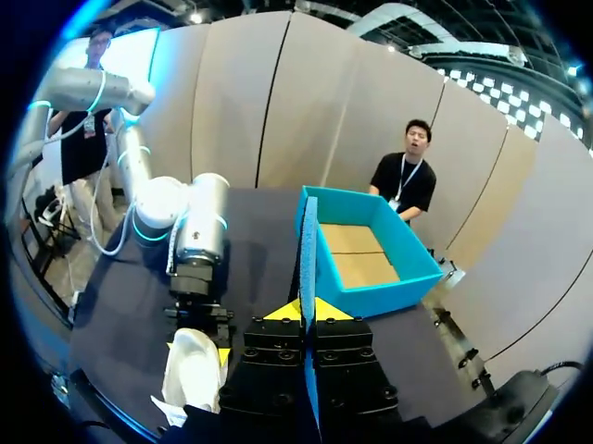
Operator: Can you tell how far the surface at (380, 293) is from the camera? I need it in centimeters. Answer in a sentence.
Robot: Relative to the camera, the surface at (380, 293) sits at a depth of 34.7 cm.
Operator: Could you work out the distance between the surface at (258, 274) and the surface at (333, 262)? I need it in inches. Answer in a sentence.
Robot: The segment joining the surface at (258, 274) and the surface at (333, 262) has a length of 8.2 in.
